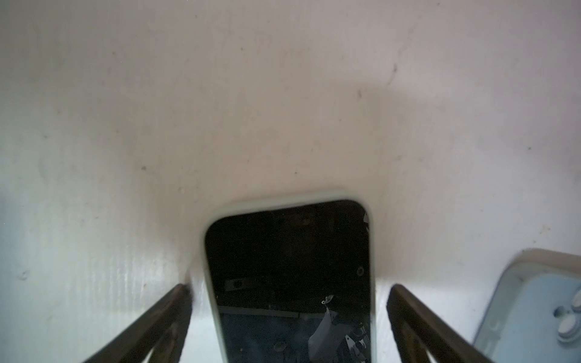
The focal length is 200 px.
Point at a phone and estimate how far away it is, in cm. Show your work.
Location: (289, 267)
Edges: (208, 287), (372, 276)
Size in the image = √((372 − 208)² + (287 − 276)²) = 164 px
True size ≈ 7.6 cm
Depth = focal length × true size ÷ size in the image = 200 × 7.6 ÷ 164 = 9.3 cm
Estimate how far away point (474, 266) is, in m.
0.109
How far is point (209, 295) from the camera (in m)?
0.092
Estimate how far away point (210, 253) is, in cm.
8.7
